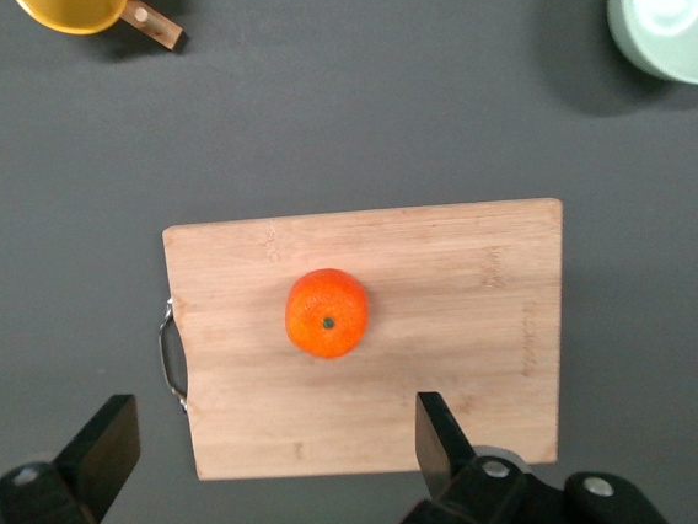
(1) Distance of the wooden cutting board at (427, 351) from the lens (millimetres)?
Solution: Roughly 411 mm
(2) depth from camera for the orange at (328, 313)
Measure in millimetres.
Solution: Roughly 352 mm
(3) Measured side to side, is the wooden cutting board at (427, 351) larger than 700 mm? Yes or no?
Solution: No
